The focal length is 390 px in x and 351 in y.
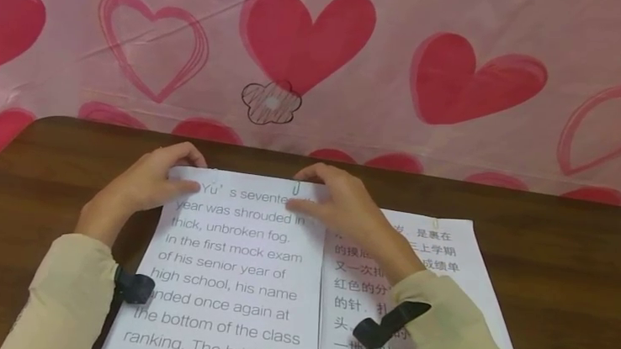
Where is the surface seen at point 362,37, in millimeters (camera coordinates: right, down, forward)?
(61, -185, 494)

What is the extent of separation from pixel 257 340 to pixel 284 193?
0.200m

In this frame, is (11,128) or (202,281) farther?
(11,128)

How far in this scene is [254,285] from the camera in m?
0.440

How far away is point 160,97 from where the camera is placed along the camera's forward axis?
22.34 inches

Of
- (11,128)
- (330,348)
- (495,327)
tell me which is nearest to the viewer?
(330,348)

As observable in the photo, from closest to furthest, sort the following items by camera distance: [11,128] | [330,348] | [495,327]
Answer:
[330,348] → [495,327] → [11,128]

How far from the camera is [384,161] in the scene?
2.130 ft

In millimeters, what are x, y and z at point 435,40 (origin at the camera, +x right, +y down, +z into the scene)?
(147, -178, 497)

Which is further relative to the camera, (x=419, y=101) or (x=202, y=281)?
(x=419, y=101)

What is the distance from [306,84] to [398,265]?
11.59 inches

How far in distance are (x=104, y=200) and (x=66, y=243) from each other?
0.205 feet

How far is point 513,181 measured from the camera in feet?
2.195

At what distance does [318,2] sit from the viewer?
45.8 centimetres

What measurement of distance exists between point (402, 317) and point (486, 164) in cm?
36.5

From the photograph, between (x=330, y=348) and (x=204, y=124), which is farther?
(x=204, y=124)

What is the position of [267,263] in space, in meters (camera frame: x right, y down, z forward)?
(-0.052, 0.120, 0.464)

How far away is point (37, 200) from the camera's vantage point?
465mm

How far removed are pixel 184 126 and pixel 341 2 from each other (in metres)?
0.305

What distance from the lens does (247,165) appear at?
23.58 inches

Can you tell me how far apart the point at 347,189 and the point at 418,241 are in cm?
16.3

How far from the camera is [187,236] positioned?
18.47 inches

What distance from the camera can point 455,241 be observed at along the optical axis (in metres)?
0.551
